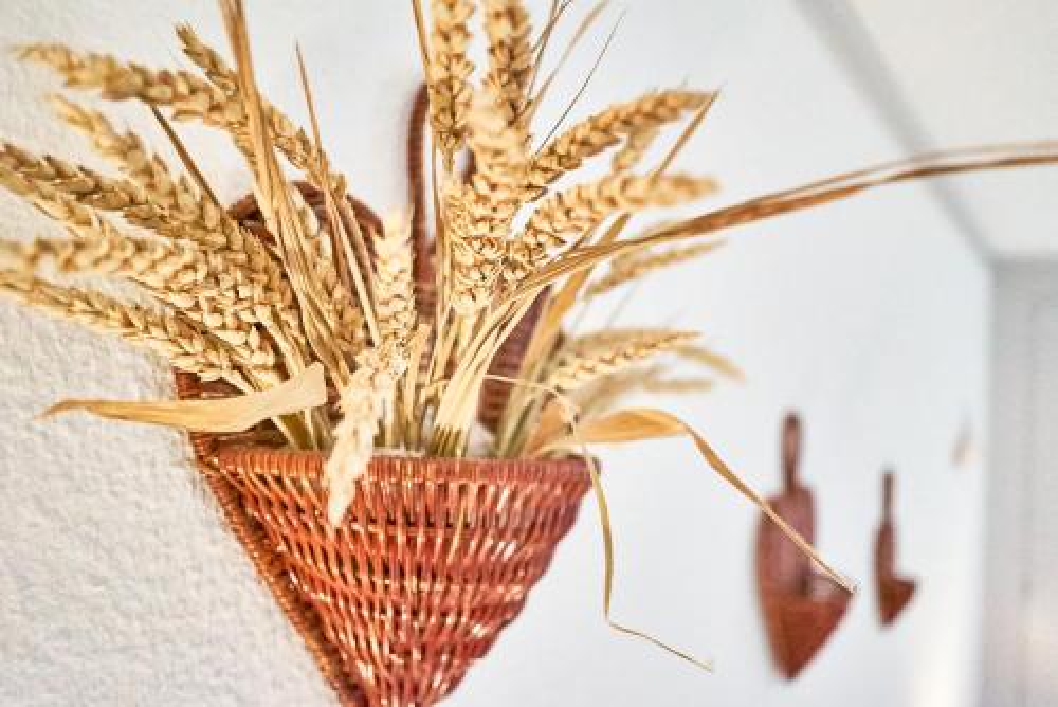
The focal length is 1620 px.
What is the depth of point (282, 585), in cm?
76.2
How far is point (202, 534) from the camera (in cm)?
74.5
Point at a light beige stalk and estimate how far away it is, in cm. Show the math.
Position in the image: (593, 210)
Edge pixels: (508, 252), (707, 178)
Size in pixels = √((707 − 508)² + (252 − 178)²) = 212 px
True size ≈ 7.8 cm
Depth = focal length × true size / size in pixels = 1620 × 7.8 / 212 = 59.6 cm
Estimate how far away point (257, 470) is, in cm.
70.6
